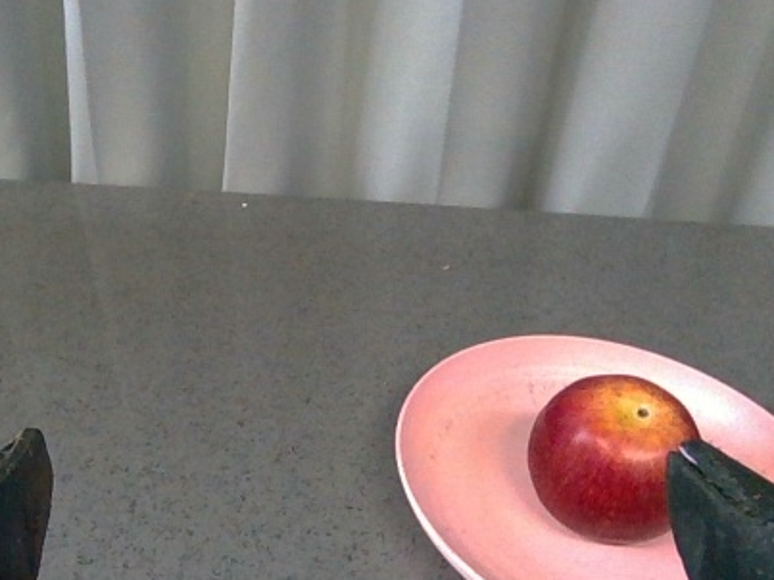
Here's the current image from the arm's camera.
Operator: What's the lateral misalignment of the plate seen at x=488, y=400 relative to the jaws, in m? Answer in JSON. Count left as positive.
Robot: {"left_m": -0.120}
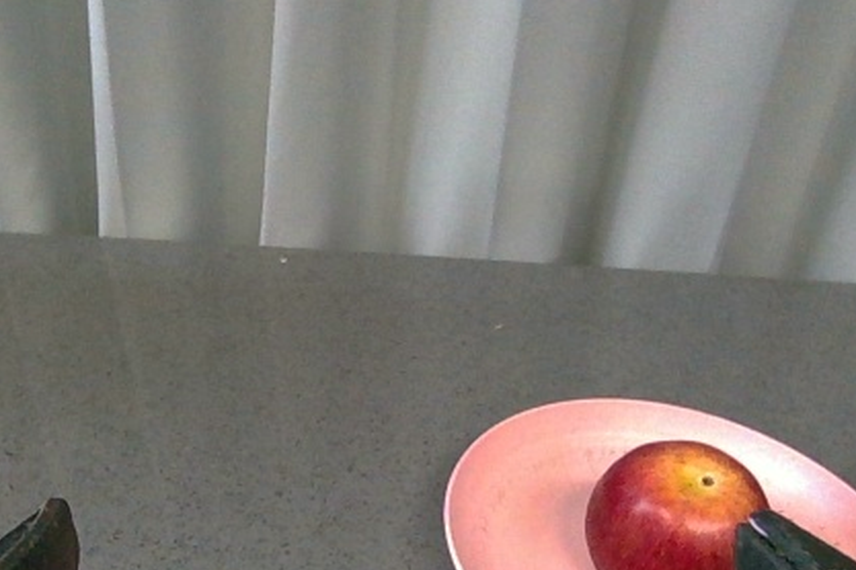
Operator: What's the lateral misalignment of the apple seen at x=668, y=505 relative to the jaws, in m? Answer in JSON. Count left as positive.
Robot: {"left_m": -0.141}
